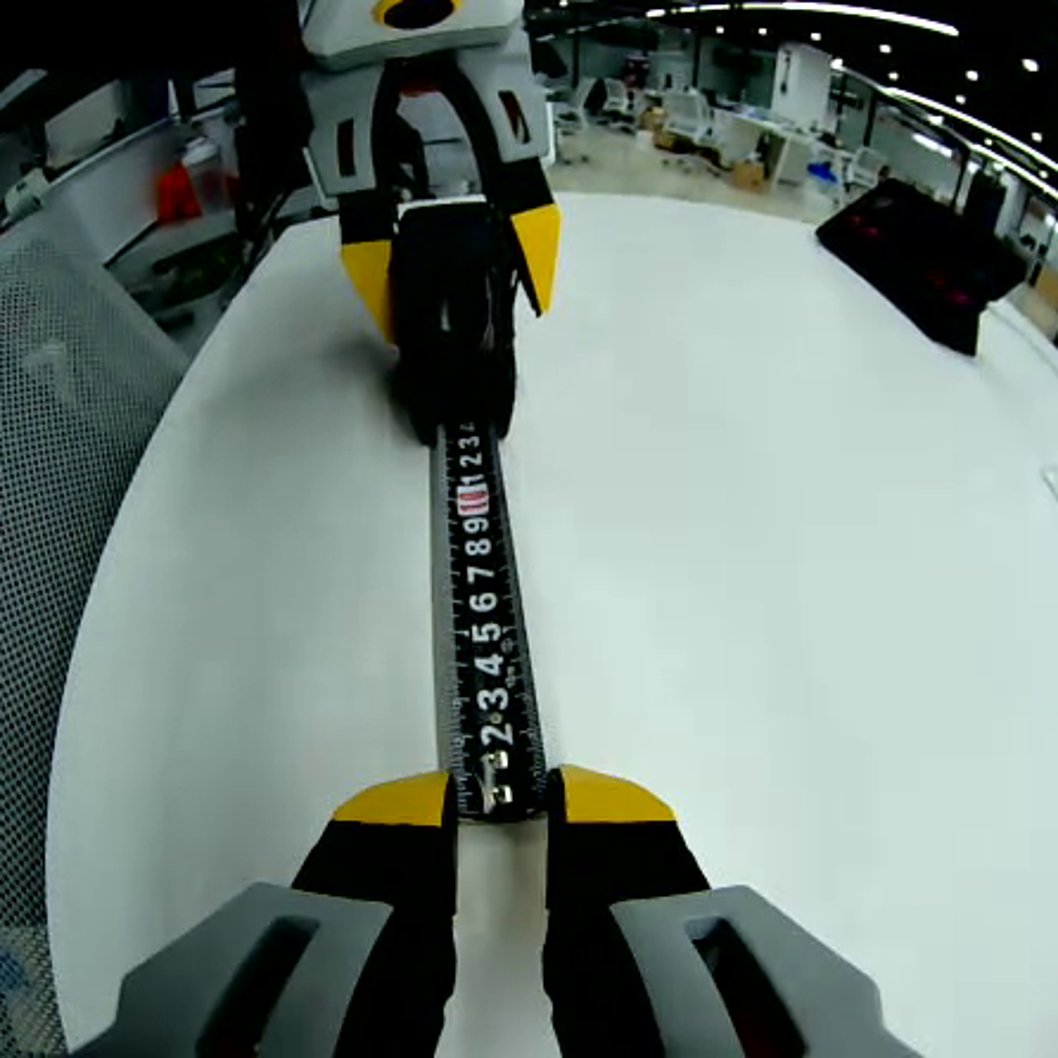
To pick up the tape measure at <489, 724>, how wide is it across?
2.7 cm, roughly.
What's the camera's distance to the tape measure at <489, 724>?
12.2 cm from the camera.
